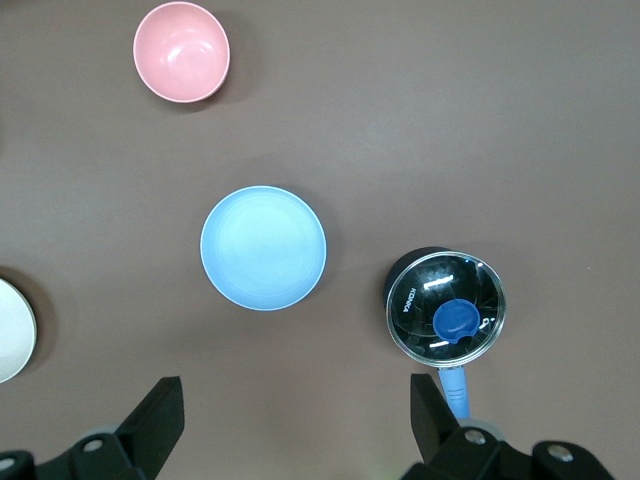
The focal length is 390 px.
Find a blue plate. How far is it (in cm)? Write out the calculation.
Location: (263, 248)
Edge pixels: (200, 249), (326, 249)
Size in pixels = 326 - 200 = 126 px
Real size ≈ 20.0 cm
Depth = focal length · real size / size in pixels = 390 · 20.0 / 126 = 61.9 cm
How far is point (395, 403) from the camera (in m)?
0.66
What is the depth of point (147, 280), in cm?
64.1
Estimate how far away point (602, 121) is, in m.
0.58
